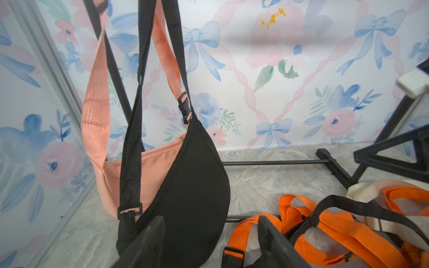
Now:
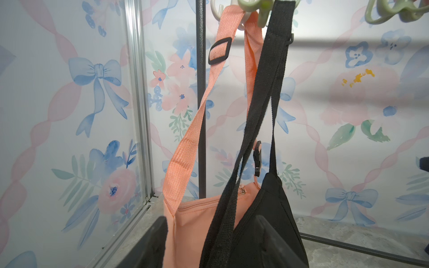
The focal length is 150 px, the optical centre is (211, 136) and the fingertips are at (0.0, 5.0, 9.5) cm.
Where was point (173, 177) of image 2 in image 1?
[90, 138]
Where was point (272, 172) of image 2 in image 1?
[193, 117]
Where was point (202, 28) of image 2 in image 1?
out of view
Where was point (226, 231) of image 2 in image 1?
[134, 167]
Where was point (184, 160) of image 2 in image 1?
[96, 119]
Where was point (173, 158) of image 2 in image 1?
[83, 120]
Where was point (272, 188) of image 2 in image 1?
[195, 130]
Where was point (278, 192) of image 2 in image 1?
[200, 133]
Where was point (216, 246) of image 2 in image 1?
[126, 179]
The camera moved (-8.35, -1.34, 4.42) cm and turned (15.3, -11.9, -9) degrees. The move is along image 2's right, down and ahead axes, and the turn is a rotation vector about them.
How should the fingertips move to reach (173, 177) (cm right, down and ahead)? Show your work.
Same point in image 1: (90, 138)
Lens distortion: small
With the camera's turn undone = (90, 138) rotated by (-15.3, 11.9, 9) degrees = (131, 161)
Parallax in x = 131 - 173 = -42 px
Pixels from centre = 131 - 211 = -80 px
Depth = (focal length * move right - pixels from centre * move ahead) / parallax = (150 * (-8.35) - (-80) * 4.42) / (-42) = (-1252.5 - (-353.6)) / (-42) = -898.9 / (-42) = 21.4 cm
Right of the camera ~ -5.5 cm
Down from the camera ~ 5.5 cm
Offset = (right, down, depth) - fingertips = (-5.5, 5.5, 21.4) - (0.0, 5.0, 9.5) = (-5.5, 0.5, 11.9) cm
If I closed now, would that point be between the fingertips? no
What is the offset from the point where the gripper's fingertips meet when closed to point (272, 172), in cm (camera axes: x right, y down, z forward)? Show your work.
Same point in image 1: (193, 117)
Lens distortion: small
With the camera's turn undone = (193, 117) rotated by (-15.3, 11.9, 9) degrees = (224, 157)
Parallax in x = 224 - 272 = -48 px
Pixels from centre = 224 - 211 = 13 px
Depth = (focal length * move right - pixels from centre * move ahead) / parallax = (150 * (-8.35) - 13 * 4.42) / (-48) = (-1252.5 - 57.46) / (-48) = -1309.96 / (-48) = 27.3 cm
Right of the camera ~ 11.0 cm
Down from the camera ~ 6.1 cm
Offset = (right, down, depth) - fingertips = (11.0, 6.1, 27.3) - (0.0, 5.0, 9.5) = (11.0, 1.1, 17.8) cm
If I closed now, would that point be between the fingertips? no
